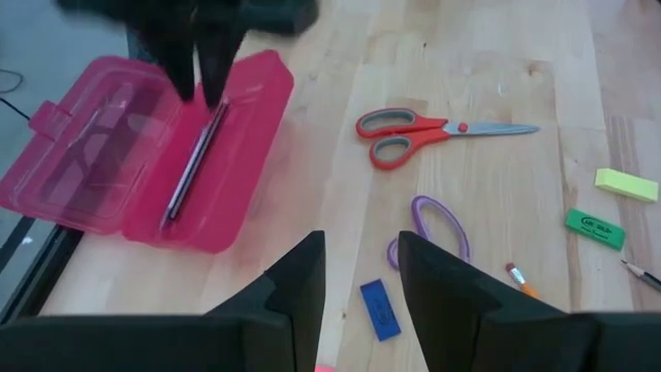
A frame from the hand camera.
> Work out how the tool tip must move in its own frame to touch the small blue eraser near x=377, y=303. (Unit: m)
0.028m right, 0.139m down, 0.146m forward.
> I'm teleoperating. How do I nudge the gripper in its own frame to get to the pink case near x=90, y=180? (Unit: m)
0.286m left, 0.063m down, 0.258m forward.
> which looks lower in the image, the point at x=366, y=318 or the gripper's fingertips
The point at x=366, y=318.
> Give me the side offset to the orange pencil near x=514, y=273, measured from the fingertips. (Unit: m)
0.150m right.
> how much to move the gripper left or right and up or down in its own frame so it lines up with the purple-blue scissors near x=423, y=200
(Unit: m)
0.079m right, 0.068m down.
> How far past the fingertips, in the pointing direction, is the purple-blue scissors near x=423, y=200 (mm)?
210mm.
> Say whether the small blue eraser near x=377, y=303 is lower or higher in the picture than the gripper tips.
Lower.
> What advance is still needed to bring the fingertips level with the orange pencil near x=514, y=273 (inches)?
6.1in.
